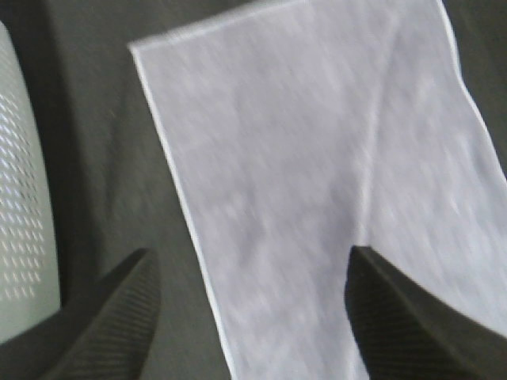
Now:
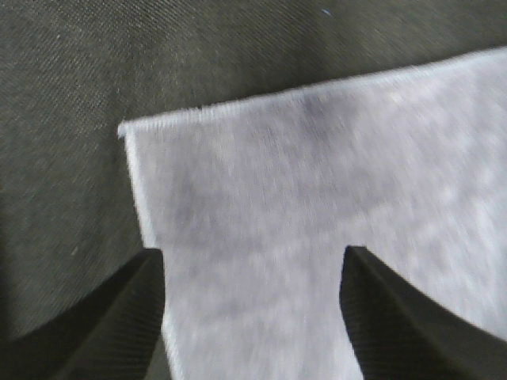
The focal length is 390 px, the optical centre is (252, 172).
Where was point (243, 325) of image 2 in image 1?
[202, 128]
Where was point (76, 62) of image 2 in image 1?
[104, 17]
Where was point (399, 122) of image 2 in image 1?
[269, 20]
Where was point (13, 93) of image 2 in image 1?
[75, 35]
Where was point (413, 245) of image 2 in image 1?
[287, 77]
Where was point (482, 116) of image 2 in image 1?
[312, 11]
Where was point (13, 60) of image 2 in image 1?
[73, 21]
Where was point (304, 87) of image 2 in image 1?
[218, 11]
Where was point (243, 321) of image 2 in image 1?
[202, 126]
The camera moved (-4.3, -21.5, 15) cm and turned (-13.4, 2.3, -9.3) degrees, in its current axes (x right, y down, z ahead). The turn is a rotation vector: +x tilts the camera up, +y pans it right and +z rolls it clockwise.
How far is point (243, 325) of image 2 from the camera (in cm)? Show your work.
Same point in image 1: (202, 128)
Lens distortion: small
Without the rotation = (202, 128) rotated by (13.4, -2.3, 9.3) degrees = (199, 22)
Shift in y = 22 − 325 = -303 px
Pixels from centre = 22 − 172 = -150 px
Depth = (focal length × move down − pixels from centre × move ahead) ÷ shift = (390 × (-21.5) − (-150) × 15) ÷ (-303) = (-8385 − (-2250)) ÷ (-303) = -6135 ÷ (-303) = 20.2 cm
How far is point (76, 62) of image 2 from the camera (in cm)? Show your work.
Same point in image 1: (104, 17)
Lens distortion: small
Without the rotation = (104, 17) rotated by (13.4, -2.3, 9.3) degrees = (102, -134)
Shift in y = -134 − 62 = -196 px
Pixels from centre = -134 − 172 = -306 px
Depth = (focal length × move down − pixels from centre × move ahead) ÷ shift = (390 × (-21.5) − (-306) × 15) ÷ (-196) = (-8385 − (-4590)) ÷ (-196) = -3795 ÷ (-196) = 19.4 cm
